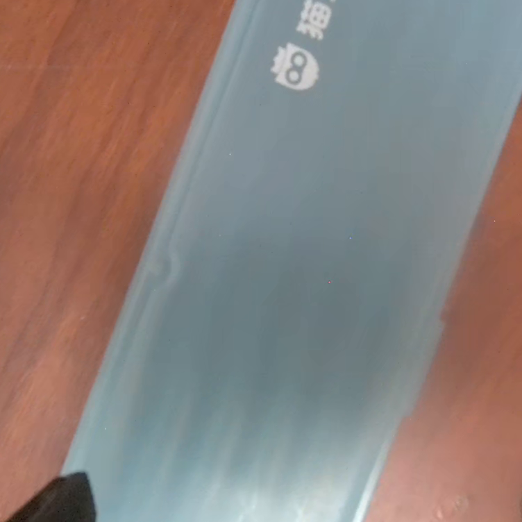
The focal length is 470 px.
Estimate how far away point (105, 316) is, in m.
0.13
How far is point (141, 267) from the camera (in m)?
0.13
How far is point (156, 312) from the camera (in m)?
0.12
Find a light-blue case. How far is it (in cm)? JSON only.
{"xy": [274, 342], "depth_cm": 12.4}
